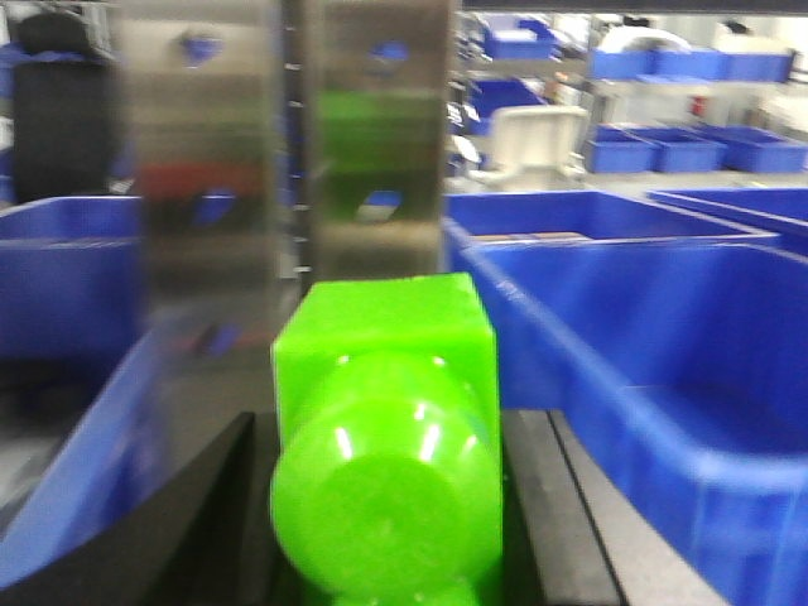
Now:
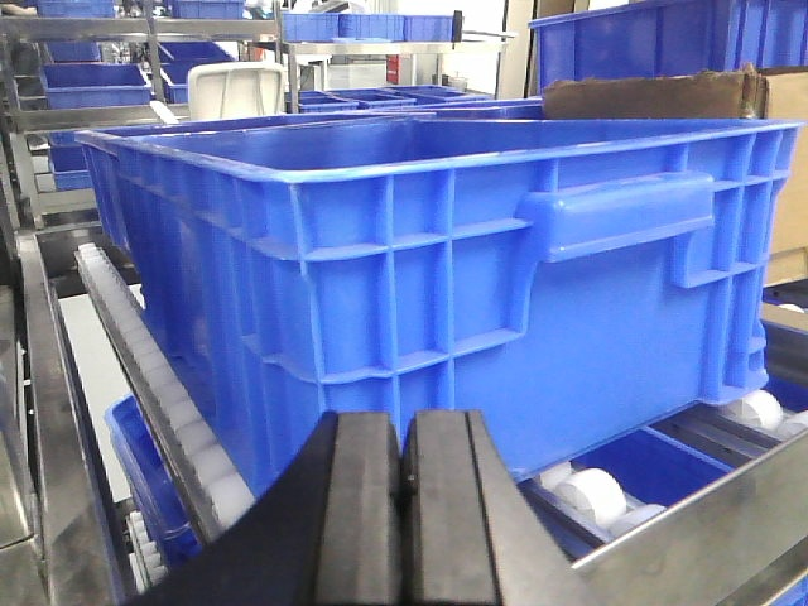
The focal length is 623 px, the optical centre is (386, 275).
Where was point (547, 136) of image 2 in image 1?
out of view
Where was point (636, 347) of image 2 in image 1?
out of view
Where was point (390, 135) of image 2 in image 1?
[722, 261]
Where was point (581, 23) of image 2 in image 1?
out of view
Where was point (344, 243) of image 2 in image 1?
[731, 529]
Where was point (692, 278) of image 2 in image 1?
out of view
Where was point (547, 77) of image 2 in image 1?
out of view
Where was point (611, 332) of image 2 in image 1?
out of view
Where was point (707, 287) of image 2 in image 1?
out of view
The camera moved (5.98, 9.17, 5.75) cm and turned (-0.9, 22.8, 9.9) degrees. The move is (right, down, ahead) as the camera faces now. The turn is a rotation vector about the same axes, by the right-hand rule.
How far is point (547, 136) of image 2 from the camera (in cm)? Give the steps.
Match in image 1: out of view, so can't triangulate
Depth ≈ 53.3 cm
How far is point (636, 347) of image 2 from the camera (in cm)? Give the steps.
Match in image 1: out of view, so can't triangulate
Depth ≈ 32.5 cm
